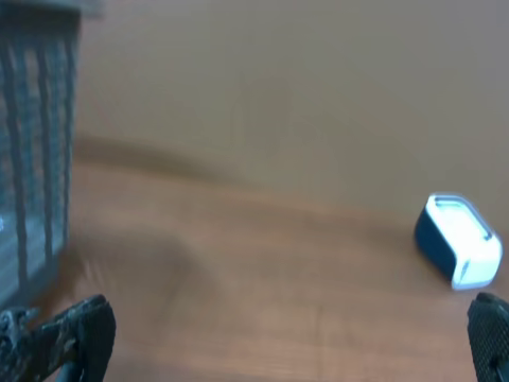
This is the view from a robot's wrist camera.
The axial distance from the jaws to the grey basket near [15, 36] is 16 centimetres.
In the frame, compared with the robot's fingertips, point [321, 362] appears lower.
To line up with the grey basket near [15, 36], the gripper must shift left.
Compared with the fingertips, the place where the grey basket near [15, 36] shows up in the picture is higher.
